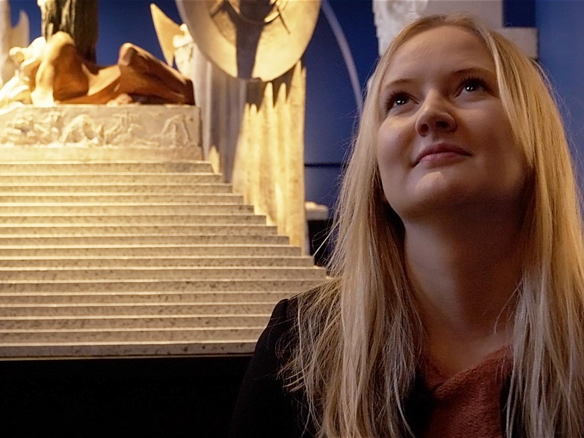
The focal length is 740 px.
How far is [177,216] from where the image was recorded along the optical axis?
4.83 m

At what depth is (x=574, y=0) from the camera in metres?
4.28

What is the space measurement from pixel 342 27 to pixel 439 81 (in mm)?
5113

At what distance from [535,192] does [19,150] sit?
4.53 metres

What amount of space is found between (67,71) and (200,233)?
1.73m

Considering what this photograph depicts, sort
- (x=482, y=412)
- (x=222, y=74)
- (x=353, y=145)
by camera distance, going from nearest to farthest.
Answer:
(x=482, y=412), (x=353, y=145), (x=222, y=74)

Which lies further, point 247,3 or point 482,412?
point 247,3

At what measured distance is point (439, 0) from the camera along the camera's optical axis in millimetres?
4796

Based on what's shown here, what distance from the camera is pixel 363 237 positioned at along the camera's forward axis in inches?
56.0

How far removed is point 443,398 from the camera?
1.26 metres

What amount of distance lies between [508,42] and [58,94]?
4686mm

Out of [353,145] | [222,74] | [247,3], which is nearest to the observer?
[353,145]

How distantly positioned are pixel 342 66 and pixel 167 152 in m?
1.84

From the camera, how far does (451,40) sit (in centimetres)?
132

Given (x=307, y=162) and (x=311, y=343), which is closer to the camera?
(x=311, y=343)

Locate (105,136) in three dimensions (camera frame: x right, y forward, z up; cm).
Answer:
(-133, 532, 59)

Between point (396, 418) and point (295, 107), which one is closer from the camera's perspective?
point (396, 418)

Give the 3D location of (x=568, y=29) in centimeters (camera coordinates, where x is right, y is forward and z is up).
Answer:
(165, 437, 113)

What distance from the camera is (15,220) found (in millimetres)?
4710

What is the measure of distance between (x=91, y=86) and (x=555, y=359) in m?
4.98

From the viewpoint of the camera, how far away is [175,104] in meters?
5.60

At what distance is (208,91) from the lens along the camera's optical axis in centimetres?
600

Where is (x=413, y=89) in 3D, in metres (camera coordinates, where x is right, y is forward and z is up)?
(0.22, 1.33, 0.23)
